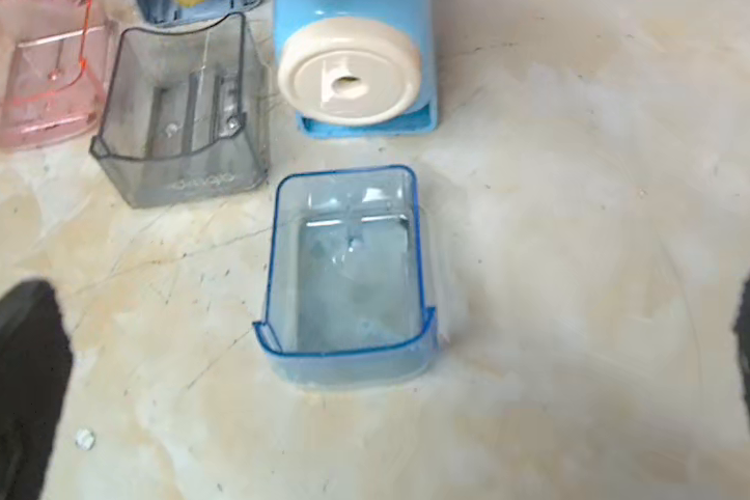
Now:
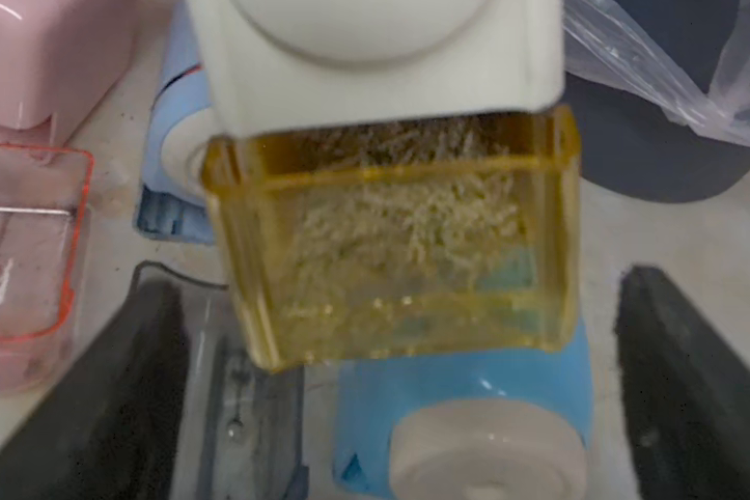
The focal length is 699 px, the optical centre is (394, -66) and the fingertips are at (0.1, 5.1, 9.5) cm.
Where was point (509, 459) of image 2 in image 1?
[345, 54]
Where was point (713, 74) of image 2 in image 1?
out of view
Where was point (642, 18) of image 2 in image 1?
out of view
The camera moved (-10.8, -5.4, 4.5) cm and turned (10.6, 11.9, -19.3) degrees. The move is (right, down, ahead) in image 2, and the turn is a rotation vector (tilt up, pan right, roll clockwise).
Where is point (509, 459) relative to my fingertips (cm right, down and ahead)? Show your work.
In image 1: (345, 54)
Lens distortion: small
Corrected for the turn = (345, 54) rotated by (-10.6, -11.9, 19.3) degrees = (127, 148)
Shift in x = 127 - 509 = -382 px
Pixels from centre = 127 - 394 = -267 px
Depth = (focal length * move right - pixels from centre * move ahead) / shift = (699 * (-10.8) - (-267) * 4.5) / (-382) = (-7549.2 - (-1201.5)) / (-382) = -6347.7 / (-382) = 16.6 cm
Right of the camera ≈ 2.7 cm
Down from the camera ≈ 11.7 cm
Offset = (right, down, depth) - fingertips = (2.7, 11.7, 16.6) - (0.1, 5.1, 9.5) = (2.6, 6.6, 7.1) cm
Between the fingers? no
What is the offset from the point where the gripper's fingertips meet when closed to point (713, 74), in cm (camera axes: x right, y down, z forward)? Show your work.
In image 1: out of view, so can't triangulate
Estimated depth ≈ 26.1 cm
Right of the camera ≈ 11.9 cm
Down from the camera ≈ 4.9 cm
Offset = (right, down, depth) - fingertips = (11.9, 4.9, 26.1) - (0.1, 5.1, 9.5) = (11.8, -0.2, 16.6) cm
Between the fingers? no
